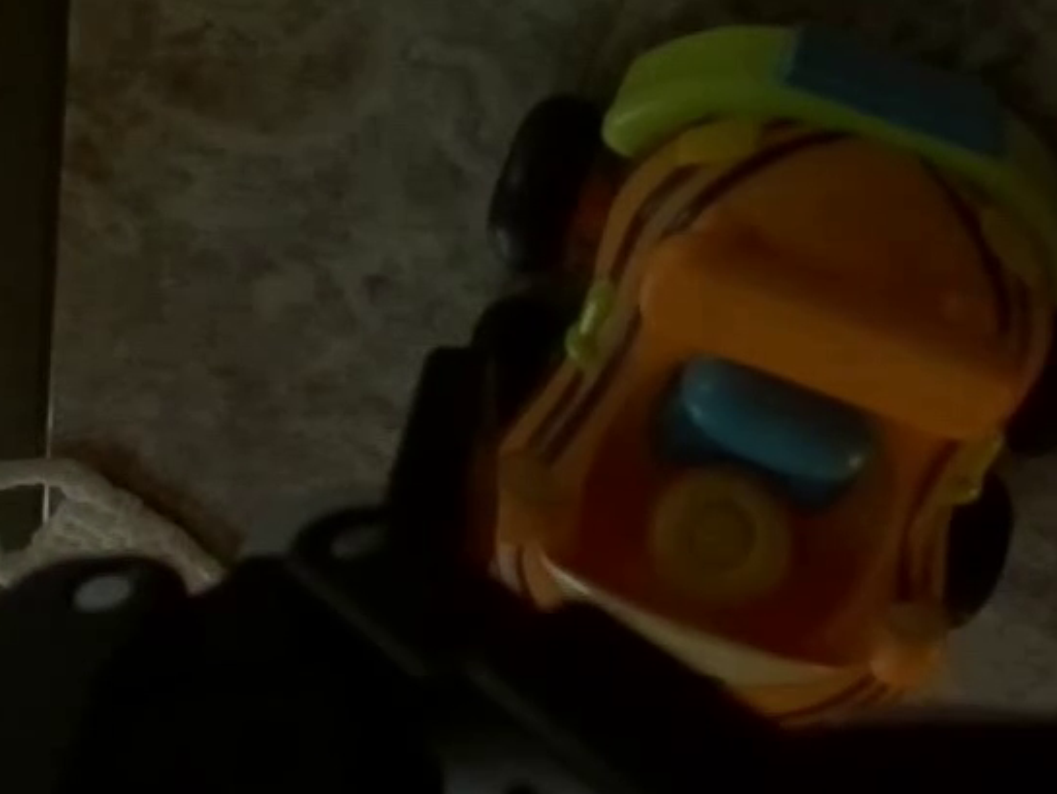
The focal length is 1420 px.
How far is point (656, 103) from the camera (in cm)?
19.9
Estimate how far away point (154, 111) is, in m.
0.26
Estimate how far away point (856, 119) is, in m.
0.19
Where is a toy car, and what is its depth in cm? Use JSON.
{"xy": [811, 327], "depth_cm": 17.6}
